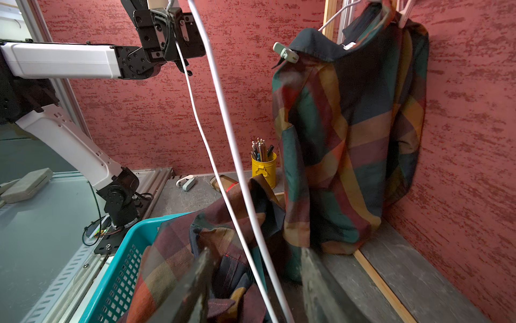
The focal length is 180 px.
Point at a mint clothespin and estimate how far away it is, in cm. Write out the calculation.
Position in the image: (285, 53)
Opposite edges: (273, 45), (297, 61)
Apparent size = √((297 - 273)² + (61 - 45)²) = 29 px
True size ≈ 5.2 cm
Distance from the camera = focal length · true size / apparent size = 180 · 5.2 / 29 = 32.3 cm
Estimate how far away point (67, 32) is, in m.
0.585
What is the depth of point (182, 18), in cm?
28.6
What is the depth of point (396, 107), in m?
0.411
